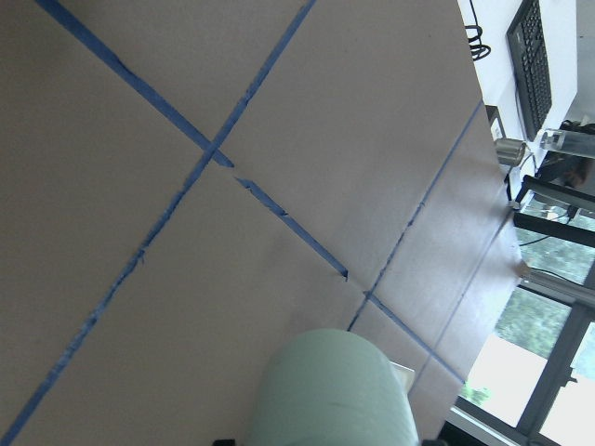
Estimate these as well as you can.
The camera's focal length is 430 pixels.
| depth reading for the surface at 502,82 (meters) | 1.074 |
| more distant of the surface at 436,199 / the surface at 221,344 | surface at 436,199 |
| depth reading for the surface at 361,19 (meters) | 0.477 |
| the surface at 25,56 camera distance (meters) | 0.264 |
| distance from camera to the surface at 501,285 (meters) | 1.338 |
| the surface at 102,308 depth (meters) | 0.356 |
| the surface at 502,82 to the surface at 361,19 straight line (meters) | 0.753 |
